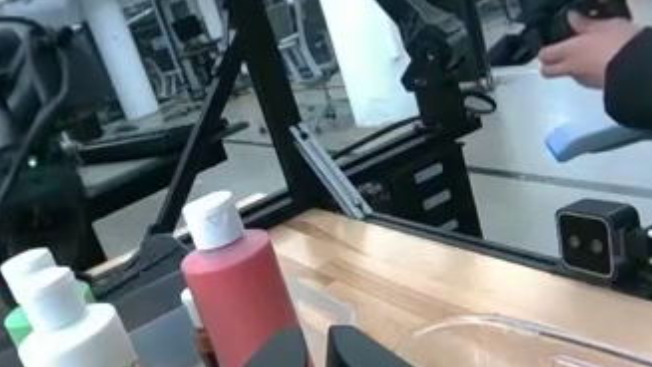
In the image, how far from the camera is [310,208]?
2.766ft

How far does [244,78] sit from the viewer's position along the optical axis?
0.844 metres

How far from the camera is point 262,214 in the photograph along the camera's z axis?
0.808 m

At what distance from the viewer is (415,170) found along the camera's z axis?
3.033 ft

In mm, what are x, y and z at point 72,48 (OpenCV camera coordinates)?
(-205, -109, 513)

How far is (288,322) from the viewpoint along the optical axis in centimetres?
33.1

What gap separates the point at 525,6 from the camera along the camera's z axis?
67.4 cm

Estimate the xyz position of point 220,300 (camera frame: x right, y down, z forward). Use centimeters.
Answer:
(-5.6, 6.2, 33.6)

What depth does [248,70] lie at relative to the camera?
828mm

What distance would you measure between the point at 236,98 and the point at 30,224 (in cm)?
38.6

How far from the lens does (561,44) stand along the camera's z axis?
674 millimetres

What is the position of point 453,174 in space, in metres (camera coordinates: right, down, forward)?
(0.181, -0.011, 0.961)

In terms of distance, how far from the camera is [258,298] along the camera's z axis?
0.339 m

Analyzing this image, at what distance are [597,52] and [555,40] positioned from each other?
0.047m

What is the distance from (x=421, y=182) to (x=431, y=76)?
0.146 meters
